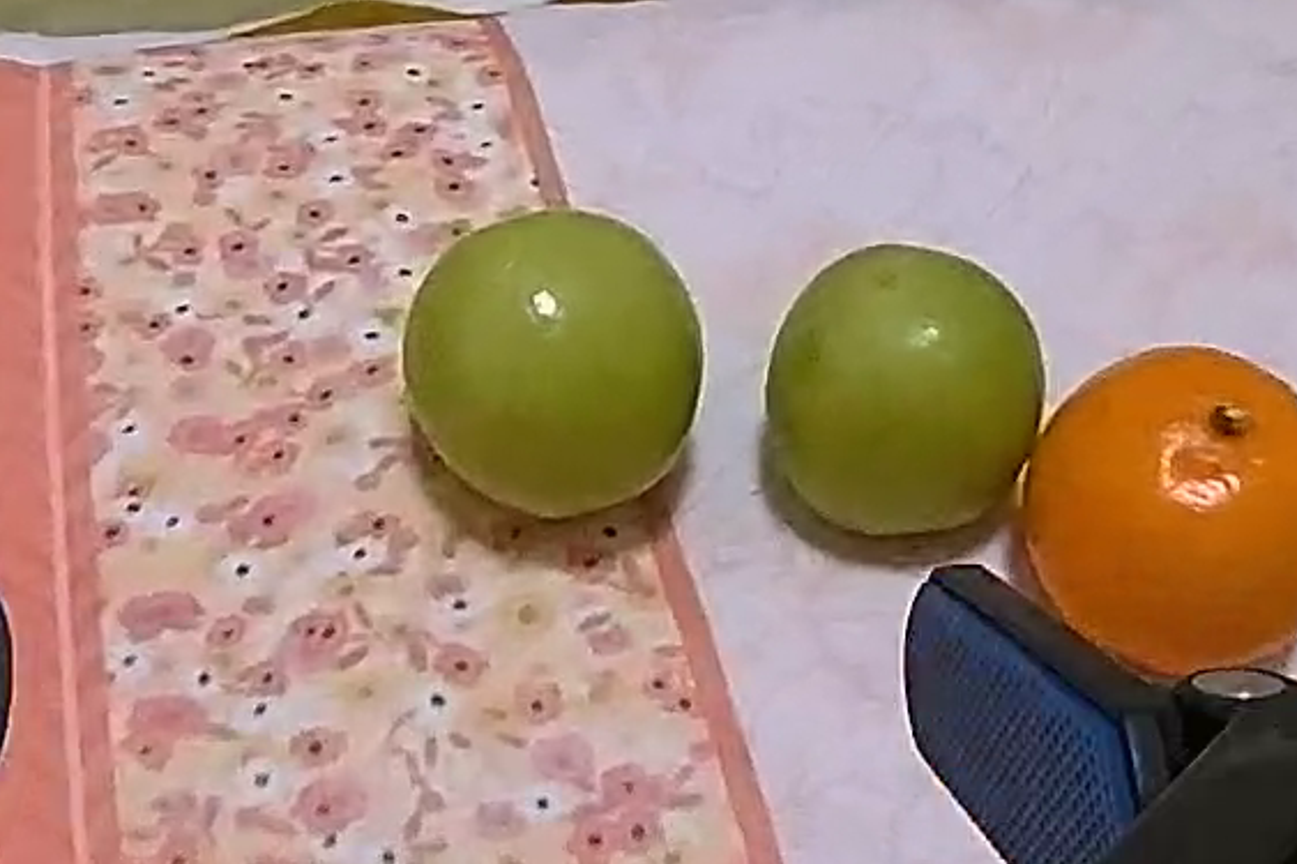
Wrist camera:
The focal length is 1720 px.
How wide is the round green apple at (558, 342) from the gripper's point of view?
0.054 metres

